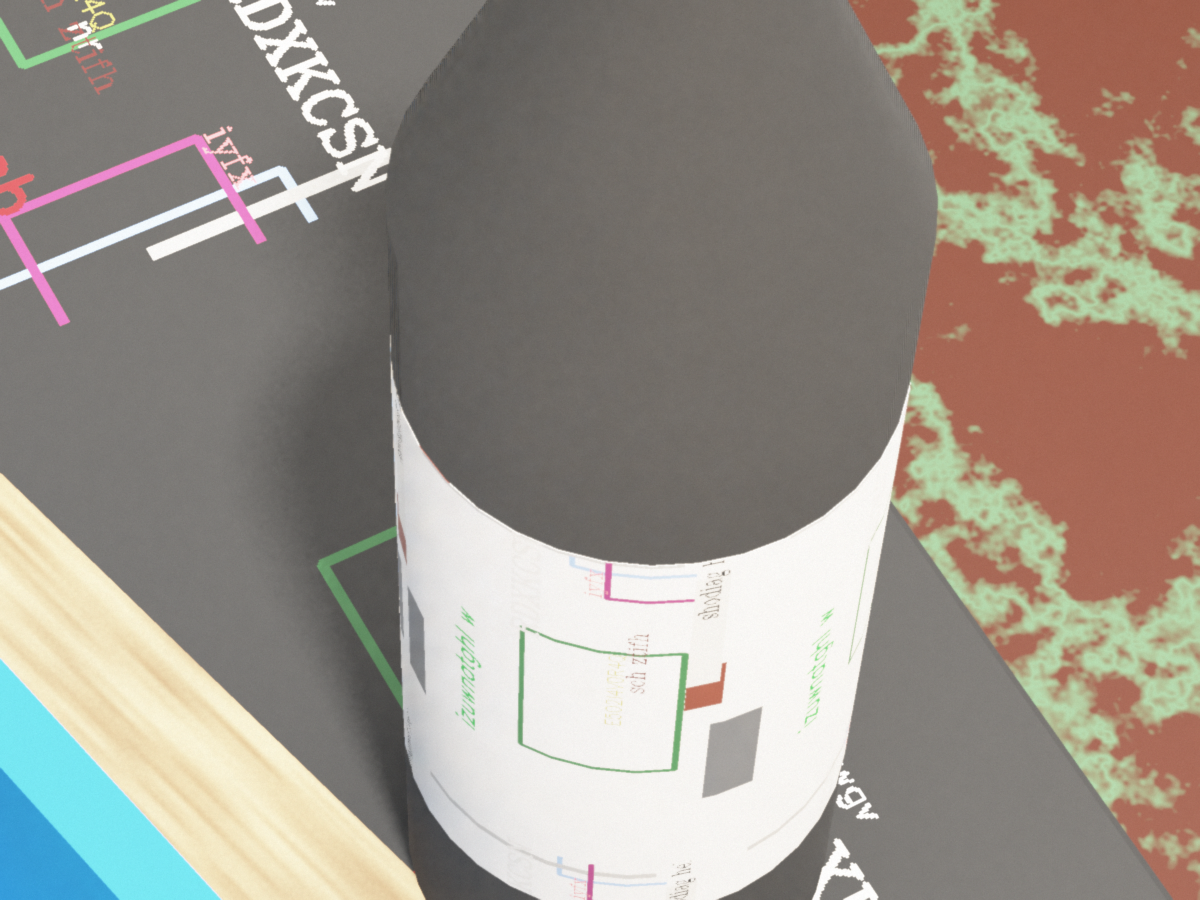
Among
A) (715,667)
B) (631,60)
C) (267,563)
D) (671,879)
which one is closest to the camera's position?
(631,60)

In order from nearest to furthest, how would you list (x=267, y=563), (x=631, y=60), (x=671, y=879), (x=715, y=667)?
(x=631, y=60) → (x=715, y=667) → (x=671, y=879) → (x=267, y=563)

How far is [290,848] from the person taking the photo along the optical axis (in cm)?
63.4

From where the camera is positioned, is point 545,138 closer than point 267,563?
Yes

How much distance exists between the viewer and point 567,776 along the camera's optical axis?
548 millimetres

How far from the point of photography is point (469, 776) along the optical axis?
1.858 ft

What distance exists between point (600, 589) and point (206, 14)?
280 millimetres

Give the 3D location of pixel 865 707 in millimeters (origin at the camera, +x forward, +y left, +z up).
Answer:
(654, -49, -48)

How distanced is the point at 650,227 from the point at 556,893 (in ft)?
0.555

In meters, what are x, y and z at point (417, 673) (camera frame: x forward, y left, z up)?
(0.563, 0.029, -0.036)

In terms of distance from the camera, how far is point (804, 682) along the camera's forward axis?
539 mm

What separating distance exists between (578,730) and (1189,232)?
50.65 inches

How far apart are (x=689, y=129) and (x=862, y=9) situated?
1431 mm

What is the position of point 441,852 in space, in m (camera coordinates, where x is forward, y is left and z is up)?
(0.601, 0.027, -0.069)

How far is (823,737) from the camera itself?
22.28 inches

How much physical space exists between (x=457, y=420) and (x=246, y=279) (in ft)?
0.748

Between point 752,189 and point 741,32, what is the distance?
0.022 meters

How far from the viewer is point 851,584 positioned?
20.79 inches

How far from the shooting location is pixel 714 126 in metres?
0.440

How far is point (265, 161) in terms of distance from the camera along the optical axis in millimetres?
721

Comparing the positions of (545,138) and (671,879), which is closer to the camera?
(545,138)

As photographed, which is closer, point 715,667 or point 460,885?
point 715,667

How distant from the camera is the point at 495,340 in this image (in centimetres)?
46.4
